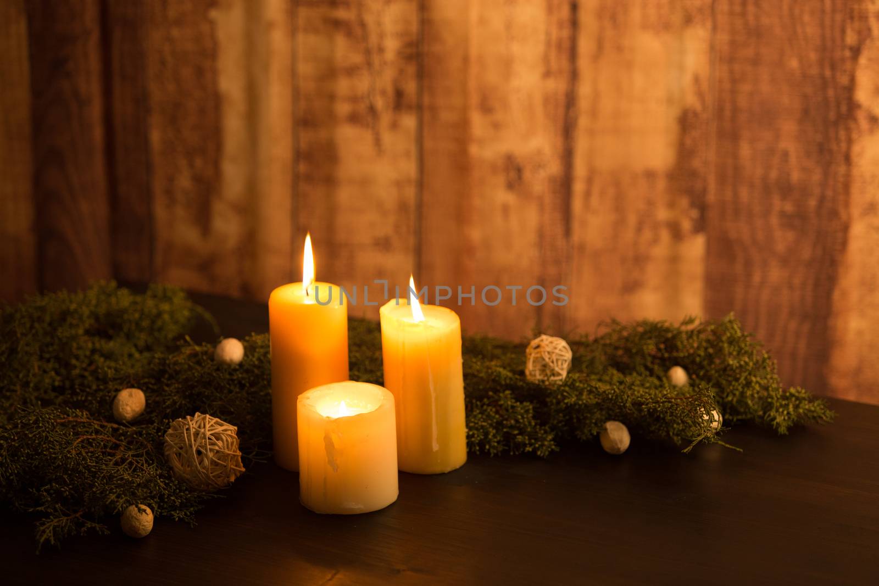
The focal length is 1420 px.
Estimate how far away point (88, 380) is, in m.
1.23
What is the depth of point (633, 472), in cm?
108.4
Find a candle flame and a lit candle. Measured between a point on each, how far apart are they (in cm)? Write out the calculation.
Candle flame: at (307, 265), depth ~ 111.1 cm
Lit candle: at (304, 349), depth ~ 107.6 cm
Offset in the image plane ~ 6.4 cm
Depth offset = 111.1 - 107.6 = 3.5 cm
Total distance = sqrt(offset in the image plane**2 + depth offset**2) = sqrt(6.4**2 + 3.5**2) = 7.3 cm
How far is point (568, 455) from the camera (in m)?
1.11
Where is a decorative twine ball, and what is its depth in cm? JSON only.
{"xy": [203, 452], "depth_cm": 103.0}
